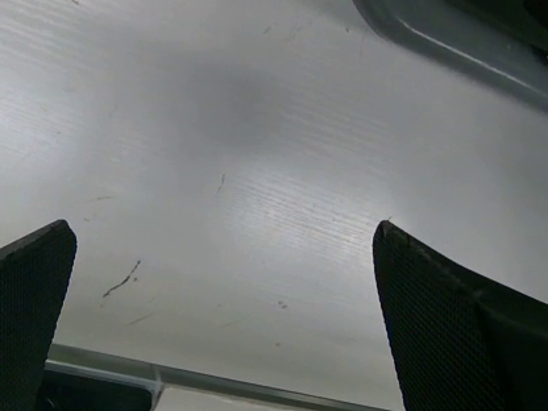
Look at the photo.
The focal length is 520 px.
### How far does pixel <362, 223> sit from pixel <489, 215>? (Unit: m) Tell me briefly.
approx 0.103 meters

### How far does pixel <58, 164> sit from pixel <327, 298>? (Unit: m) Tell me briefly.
approx 0.225 meters

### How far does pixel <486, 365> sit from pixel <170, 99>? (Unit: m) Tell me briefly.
approx 0.265 meters

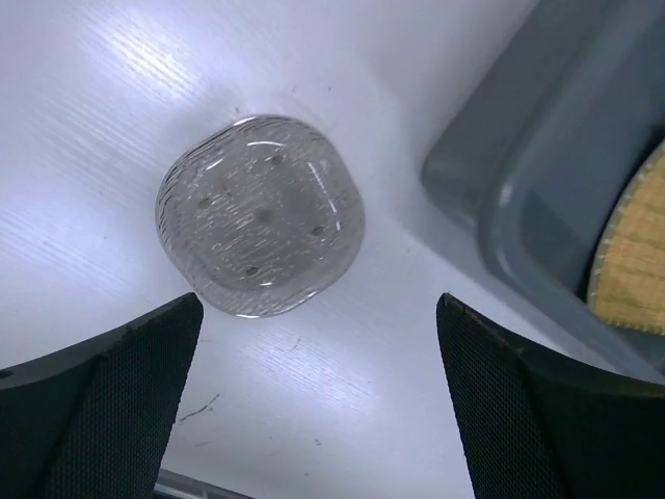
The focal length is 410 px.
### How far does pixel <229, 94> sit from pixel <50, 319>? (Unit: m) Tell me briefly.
approx 0.209 meters

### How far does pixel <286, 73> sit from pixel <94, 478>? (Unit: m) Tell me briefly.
approx 0.270 meters

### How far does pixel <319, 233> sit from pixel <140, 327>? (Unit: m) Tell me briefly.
approx 0.233 meters

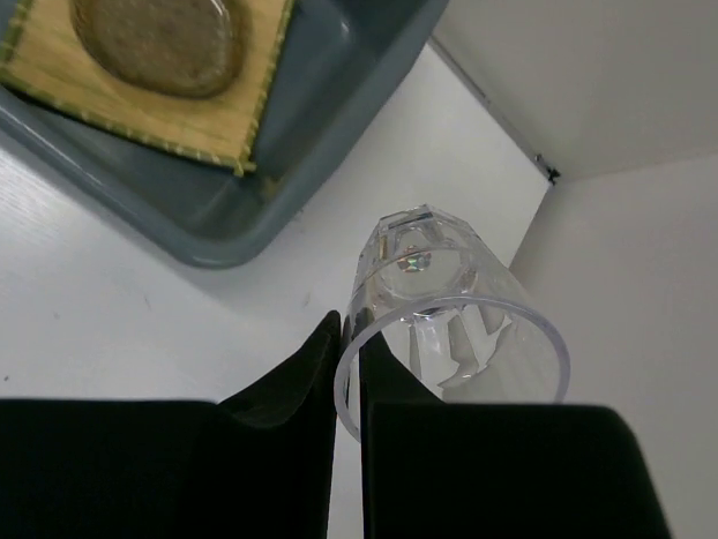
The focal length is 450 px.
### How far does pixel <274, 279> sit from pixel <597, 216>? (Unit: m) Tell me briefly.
approx 0.440 meters

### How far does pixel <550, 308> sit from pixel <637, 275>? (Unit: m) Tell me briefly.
approx 0.111 meters

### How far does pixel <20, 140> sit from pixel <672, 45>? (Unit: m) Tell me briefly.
approx 0.557 meters

